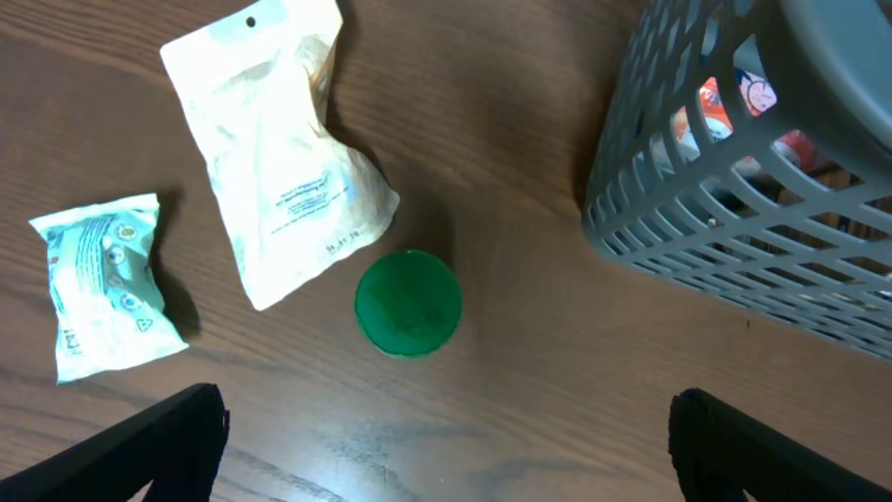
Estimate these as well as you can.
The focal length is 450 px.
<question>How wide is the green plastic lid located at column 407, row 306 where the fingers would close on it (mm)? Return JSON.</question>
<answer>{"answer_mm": 63}</answer>
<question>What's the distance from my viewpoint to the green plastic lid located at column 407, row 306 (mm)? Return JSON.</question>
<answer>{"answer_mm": 273}</answer>
